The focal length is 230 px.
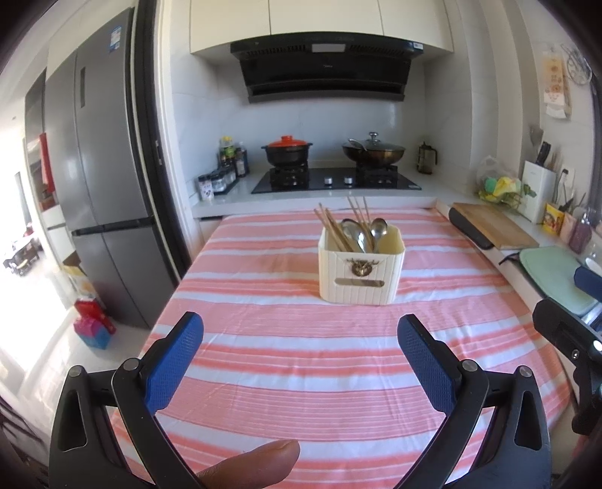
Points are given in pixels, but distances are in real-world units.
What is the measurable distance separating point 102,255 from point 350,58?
1708 millimetres

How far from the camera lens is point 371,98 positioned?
43.67 inches

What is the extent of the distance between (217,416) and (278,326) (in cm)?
20.4

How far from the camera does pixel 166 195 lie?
785 millimetres

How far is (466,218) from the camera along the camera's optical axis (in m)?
0.622

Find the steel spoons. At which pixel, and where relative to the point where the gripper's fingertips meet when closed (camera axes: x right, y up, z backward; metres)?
[379, 227], offset (0.164, 0.079, -0.326)

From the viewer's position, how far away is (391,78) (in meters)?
0.918

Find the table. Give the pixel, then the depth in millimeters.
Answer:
(301, 375), 327 millimeters

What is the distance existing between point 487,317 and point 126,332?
1.920 m

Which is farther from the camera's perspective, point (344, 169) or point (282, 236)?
point (344, 169)

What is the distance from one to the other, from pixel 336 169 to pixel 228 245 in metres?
0.819

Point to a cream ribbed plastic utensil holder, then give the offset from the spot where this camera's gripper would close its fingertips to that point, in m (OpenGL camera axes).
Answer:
(360,268), offset (0.110, -0.001, -0.275)

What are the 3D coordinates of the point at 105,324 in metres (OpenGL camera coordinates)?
(-1.373, -0.539, -1.154)

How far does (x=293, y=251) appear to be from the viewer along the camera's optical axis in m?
0.639

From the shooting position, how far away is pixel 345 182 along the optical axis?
96.6 cm

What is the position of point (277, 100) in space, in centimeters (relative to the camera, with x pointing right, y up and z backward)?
(-12.7, 86.0, -114.4)

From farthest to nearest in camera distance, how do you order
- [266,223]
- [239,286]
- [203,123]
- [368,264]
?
[203,123]
[266,223]
[239,286]
[368,264]

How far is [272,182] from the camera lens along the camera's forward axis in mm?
1054

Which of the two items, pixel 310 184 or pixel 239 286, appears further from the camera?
pixel 310 184

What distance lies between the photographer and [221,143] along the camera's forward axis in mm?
1179
